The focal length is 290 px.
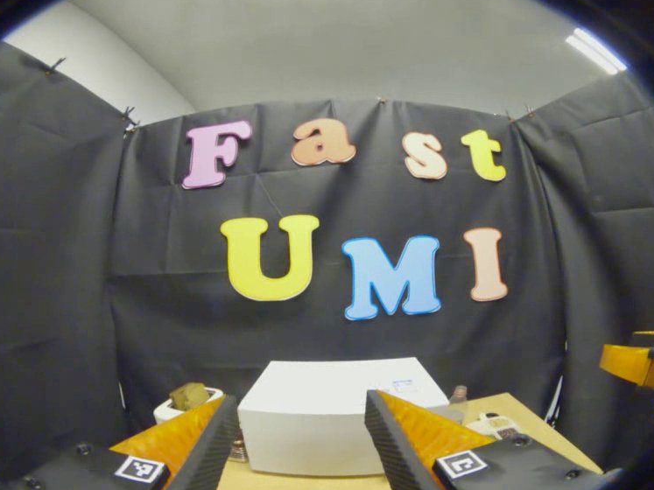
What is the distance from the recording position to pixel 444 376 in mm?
874

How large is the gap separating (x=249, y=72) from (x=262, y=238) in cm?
173.8

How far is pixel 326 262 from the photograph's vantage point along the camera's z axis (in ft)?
3.154

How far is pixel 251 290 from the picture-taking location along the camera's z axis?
907 millimetres

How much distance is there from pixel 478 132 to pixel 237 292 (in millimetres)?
1342

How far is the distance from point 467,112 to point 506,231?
0.712 metres

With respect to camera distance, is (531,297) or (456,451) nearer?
(456,451)

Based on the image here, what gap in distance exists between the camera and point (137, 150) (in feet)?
3.230

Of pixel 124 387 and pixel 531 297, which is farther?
pixel 531 297

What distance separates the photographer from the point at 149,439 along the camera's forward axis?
6.8 centimetres

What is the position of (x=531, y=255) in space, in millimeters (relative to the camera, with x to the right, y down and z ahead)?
(885, 25, 968)

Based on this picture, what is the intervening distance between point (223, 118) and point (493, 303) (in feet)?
4.664

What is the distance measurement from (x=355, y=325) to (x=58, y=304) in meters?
1.033

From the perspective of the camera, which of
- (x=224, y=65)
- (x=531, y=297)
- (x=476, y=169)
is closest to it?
(x=531, y=297)

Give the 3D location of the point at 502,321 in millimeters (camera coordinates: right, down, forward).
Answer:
(710, 320, 921)

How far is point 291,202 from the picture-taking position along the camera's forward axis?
1.001 m

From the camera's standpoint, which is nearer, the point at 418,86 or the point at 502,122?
the point at 502,122

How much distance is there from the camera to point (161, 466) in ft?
0.164

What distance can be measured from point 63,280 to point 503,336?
163.6cm

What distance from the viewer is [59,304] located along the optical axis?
0.571m

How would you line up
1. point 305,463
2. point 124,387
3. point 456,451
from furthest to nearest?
point 124,387 → point 305,463 → point 456,451

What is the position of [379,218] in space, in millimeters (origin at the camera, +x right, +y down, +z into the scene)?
(192, -112, 1003)

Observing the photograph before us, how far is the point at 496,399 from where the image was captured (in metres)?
0.708
